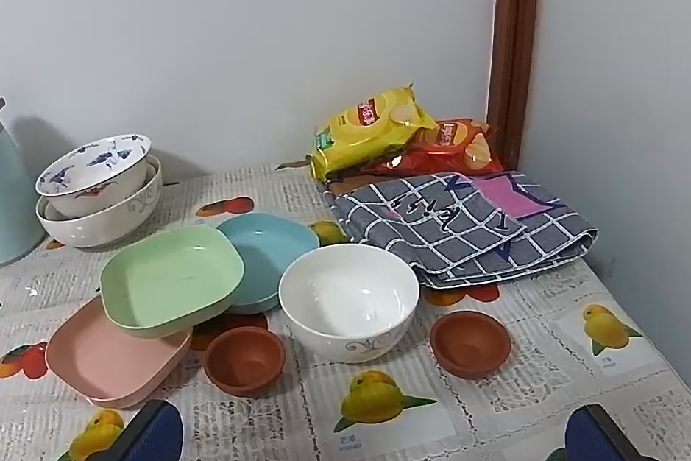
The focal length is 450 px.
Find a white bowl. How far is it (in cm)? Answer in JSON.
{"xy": [346, 297], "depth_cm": 43.7}
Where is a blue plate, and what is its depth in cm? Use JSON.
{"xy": [268, 241], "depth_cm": 52.2}
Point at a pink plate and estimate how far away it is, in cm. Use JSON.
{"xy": [112, 367], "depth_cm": 37.5}
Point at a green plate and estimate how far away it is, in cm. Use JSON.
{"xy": [178, 277], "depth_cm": 43.8}
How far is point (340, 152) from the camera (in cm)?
60.6
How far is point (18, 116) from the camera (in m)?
0.52
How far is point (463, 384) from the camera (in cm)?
38.2
